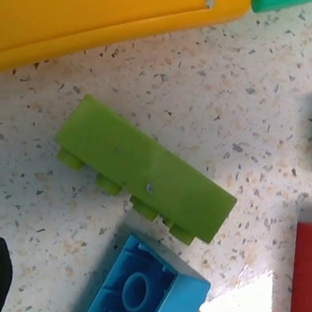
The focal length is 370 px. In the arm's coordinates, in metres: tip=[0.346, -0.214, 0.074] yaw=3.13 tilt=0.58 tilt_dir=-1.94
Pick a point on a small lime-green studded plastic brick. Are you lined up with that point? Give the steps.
Small lime-green studded plastic brick: at (145, 182)
Where the gripper would land: (148, 216)
Offset right in the picture: about -0.005 m
Offset up in the picture: about 0.017 m
Picture right, in the arm's axes = (cos(yaw), sin(yaw)) = (cos(3.13), sin(3.13)) = (-1.000, 0.012)
Picture up, in the arm's axes = (-sin(yaw), cos(yaw)) = (-0.012, -1.000)
Move = offset right * picture right + offset up * picture up = -0.005 * (-1.000, 0.012) + 0.017 * (-0.012, -1.000) = (0.005, -0.017) m
New position = tip + move = (0.346, -0.214) + (0.005, -0.017) = (0.351, -0.231) m
Distance to move = sqrt(0.005^2 + (-0.017)^2) = 0.018 m
Lined up (within 0.02 m)? 0.018 < 0.02, so yes
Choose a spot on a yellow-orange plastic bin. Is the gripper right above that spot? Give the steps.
Yellow-orange plastic bin: at (62, 3)
Where the gripper would land: (148, 216)
Offset right in the picture: about -0.032 m
Offset up in the picture: about 0.073 m
Picture right, in the arm's axes = (cos(yaw), sin(yaw)) = (cos(3.13), sin(3.13)) = (-1.000, 0.012)
Picture up, in the arm's axes = (-sin(yaw), cos(yaw)) = (-0.012, -1.000)
Move = offset right * picture right + offset up * picture up = -0.032 * (-1.000, 0.012) + 0.073 * (-0.012, -1.000) = (0.031, -0.073) m
New position = tip + move = (0.346, -0.214) + (0.031, -0.073) = (0.377, -0.287) m
Distance to move = sqrt(0.031^2 + (-0.073)^2) = 0.079 m
Lined up (within 0.02 m)? 0.079 >= 0.02, so no
